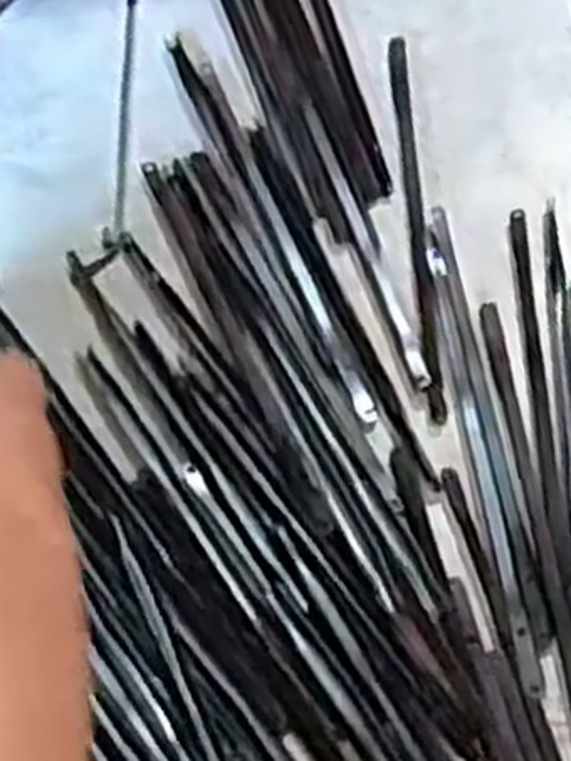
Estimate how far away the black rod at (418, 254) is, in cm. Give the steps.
Edges: (396, 36), (437, 426)
Actual size ≈ 8.8 cm
Size in pixels = √((437 − 396)² + (426 − 36)²) = 392 px
Focal length ≈ 1190 px
Distance from the camera = focal length × actual size ÷ size in pixels = 1190 × 8.8 ÷ 392 = 26.7 cm
